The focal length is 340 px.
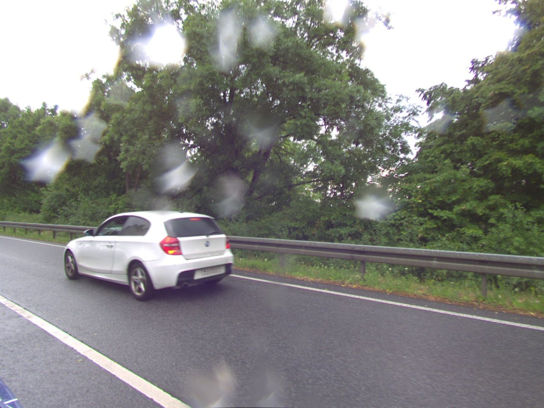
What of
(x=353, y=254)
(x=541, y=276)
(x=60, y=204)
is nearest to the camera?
(x=541, y=276)

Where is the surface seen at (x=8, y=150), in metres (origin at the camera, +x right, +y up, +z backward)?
(-21.17, 4.16, -26.07)

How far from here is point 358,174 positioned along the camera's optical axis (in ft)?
37.4

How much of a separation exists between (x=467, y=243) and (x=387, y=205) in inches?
110

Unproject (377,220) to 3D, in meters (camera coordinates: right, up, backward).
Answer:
(2.78, -0.44, -9.20)

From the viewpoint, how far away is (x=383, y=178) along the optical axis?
11414 millimetres

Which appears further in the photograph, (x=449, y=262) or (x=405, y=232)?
(x=405, y=232)

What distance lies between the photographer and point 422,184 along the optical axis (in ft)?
31.7

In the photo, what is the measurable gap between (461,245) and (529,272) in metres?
2.57

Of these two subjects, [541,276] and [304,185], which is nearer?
[541,276]

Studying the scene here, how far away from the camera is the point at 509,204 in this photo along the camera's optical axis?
26.4 ft

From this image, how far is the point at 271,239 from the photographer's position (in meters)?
4.75

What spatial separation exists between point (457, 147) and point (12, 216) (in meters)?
32.1

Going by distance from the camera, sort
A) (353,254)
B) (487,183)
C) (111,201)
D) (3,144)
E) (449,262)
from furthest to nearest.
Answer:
(3,144), (111,201), (487,183), (353,254), (449,262)

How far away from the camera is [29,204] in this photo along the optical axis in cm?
2748

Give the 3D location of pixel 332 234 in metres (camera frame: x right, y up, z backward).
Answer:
(1.83, -0.91, -10.47)

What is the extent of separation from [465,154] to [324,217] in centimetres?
429

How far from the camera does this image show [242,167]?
12.5 metres

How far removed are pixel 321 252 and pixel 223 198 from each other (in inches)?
285

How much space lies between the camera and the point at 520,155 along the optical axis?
843 cm

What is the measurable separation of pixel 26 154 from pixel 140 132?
59.8 feet

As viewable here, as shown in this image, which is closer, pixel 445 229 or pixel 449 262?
pixel 449 262

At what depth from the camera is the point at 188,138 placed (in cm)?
1412
